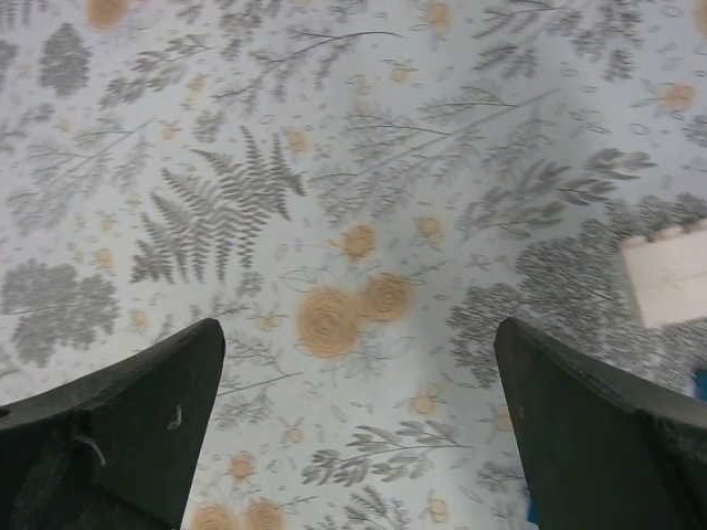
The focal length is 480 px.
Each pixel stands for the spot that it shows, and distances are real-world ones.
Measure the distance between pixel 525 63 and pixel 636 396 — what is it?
239 millimetres

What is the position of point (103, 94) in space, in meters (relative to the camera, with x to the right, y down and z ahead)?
(-0.199, -0.136, 0.382)

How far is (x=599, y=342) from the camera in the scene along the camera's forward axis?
25.2 centimetres

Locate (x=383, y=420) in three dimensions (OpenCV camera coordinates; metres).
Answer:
(0.019, 0.095, 0.292)

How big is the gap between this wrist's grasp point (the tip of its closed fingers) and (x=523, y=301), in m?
0.150

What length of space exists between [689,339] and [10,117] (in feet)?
1.741

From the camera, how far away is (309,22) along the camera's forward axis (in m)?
0.321

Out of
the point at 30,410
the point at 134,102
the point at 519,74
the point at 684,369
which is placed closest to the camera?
the point at 30,410

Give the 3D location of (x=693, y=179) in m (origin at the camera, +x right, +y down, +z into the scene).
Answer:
(0.174, -0.044, 0.240)

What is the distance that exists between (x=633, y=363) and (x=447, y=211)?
0.129m

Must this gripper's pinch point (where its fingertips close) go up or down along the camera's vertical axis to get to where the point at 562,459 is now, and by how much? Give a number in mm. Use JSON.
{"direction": "down", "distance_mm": 21}

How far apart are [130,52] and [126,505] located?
378 millimetres

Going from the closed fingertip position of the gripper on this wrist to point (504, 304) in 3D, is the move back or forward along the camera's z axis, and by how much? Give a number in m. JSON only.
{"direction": "forward", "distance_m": 0.121}

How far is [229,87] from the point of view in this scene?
34.0 centimetres

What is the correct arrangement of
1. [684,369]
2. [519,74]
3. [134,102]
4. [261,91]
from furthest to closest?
[134,102] > [261,91] > [519,74] > [684,369]

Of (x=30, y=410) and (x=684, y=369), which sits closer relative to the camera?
(x=30, y=410)

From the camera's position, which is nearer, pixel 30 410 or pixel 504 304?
pixel 30 410

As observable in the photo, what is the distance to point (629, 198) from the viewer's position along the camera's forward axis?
250mm

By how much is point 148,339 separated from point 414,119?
0.811 feet

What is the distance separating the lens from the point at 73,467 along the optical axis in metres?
0.074

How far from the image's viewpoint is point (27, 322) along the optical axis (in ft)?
1.317

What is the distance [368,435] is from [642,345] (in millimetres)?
163

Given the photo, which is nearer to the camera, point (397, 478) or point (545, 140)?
point (545, 140)

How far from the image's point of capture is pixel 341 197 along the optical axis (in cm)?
30.7

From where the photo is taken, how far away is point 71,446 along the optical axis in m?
0.073

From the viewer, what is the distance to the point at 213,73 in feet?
1.135

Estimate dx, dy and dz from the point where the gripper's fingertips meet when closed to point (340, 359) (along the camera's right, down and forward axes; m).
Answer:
(-0.010, 0.040, 0.154)
